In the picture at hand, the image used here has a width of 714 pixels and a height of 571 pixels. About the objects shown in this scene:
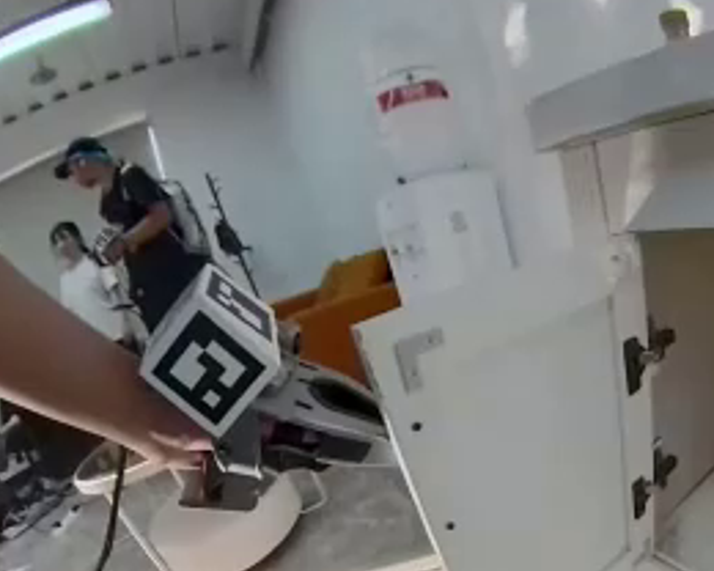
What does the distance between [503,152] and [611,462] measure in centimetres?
103.7

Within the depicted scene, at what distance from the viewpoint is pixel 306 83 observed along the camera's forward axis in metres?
2.873

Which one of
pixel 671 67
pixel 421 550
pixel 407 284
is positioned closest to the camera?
pixel 671 67

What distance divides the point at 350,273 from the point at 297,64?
1.553 metres

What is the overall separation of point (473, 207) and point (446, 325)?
1.008 meters

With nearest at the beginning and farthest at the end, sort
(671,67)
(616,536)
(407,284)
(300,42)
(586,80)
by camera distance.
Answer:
(671,67), (586,80), (616,536), (407,284), (300,42)

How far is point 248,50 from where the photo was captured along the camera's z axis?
3.956 m

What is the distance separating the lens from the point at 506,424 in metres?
0.317

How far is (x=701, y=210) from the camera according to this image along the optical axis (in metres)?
0.267

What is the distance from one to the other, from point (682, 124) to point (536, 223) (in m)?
0.904

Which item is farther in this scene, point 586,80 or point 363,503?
point 363,503

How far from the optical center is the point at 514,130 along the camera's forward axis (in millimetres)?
1129

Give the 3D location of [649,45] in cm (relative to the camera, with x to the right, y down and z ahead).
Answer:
(52.5, -52.2, 68.0)

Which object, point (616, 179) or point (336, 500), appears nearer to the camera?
point (616, 179)

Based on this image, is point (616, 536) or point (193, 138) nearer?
point (616, 536)

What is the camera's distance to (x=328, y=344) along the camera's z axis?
176.1 cm

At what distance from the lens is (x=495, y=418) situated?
31.4 centimetres

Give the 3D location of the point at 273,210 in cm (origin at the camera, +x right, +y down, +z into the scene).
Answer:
(-77.8, -70.2, 412.0)

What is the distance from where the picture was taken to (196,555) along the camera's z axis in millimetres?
958

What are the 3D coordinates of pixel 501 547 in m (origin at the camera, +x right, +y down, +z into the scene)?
(0.125, 0.244, 0.320)

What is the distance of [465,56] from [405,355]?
1.255 meters

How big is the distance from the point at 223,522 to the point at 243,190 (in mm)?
3487

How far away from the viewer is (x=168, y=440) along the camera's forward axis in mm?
276
